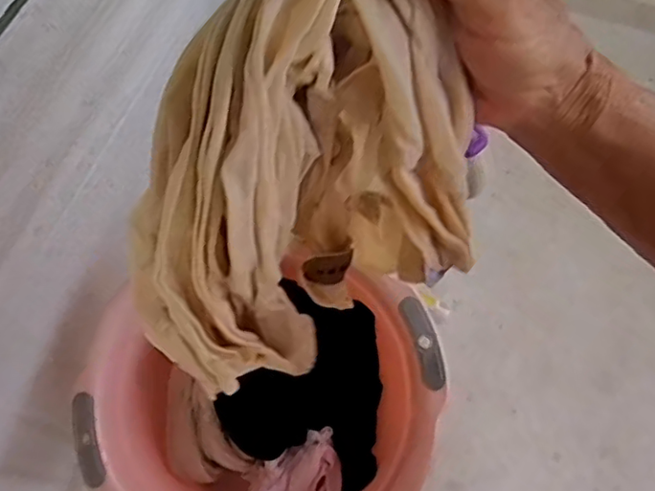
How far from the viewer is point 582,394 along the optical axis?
1.288 metres

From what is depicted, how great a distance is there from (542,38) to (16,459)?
640 mm

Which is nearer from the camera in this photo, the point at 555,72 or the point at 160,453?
the point at 555,72

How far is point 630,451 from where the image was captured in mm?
1278

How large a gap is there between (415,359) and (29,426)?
400mm

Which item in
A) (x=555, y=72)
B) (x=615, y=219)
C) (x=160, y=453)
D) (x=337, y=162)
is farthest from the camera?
(x=160, y=453)

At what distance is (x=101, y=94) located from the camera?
1.733ft

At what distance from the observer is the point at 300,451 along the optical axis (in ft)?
1.937

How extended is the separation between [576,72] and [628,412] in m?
1.271

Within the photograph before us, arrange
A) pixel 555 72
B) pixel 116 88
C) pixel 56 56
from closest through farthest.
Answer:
pixel 555 72 → pixel 56 56 → pixel 116 88

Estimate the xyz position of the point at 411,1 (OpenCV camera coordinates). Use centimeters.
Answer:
(3.0, -8.8, 21.9)

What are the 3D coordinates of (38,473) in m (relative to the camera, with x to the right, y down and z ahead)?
(-0.323, 0.255, 0.673)

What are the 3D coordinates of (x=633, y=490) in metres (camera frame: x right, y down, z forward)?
(0.581, 0.467, 1.208)

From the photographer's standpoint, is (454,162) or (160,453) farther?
(160,453)

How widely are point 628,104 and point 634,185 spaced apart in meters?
0.040

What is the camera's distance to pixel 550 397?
49.97 inches

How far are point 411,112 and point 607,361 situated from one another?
4.033 ft

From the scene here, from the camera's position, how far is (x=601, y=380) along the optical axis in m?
1.303

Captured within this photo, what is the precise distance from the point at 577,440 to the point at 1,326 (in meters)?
1.106

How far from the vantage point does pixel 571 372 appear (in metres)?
1.289

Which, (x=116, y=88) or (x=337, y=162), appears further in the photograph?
(x=116, y=88)

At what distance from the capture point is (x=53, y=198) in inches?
20.58

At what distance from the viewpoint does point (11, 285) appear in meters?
0.505
